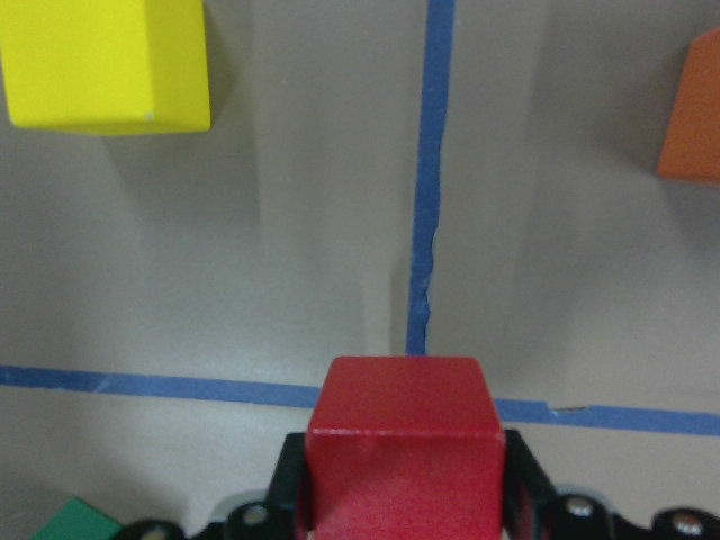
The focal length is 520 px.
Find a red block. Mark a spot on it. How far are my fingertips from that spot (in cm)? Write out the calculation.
Where the fingertips would meet: at (400, 458), depth ~ 16.0 cm
Red block: at (406, 439), depth ~ 13.0 cm
Ahead = object depth - fingertip depth = 13.0 - 16.0 = -3.0 cm
Right of the fingertips ~ -0.1 cm
Down from the fingertips ~ -1.5 cm
Total distance = sqrt(ahead**2 + right**2 + down**2) = sqrt((-3.0)**2 + (-0.1)**2 + (-1.5)**2) = 3.4 cm
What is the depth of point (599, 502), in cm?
11.1
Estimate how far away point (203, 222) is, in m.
0.21
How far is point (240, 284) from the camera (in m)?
0.22
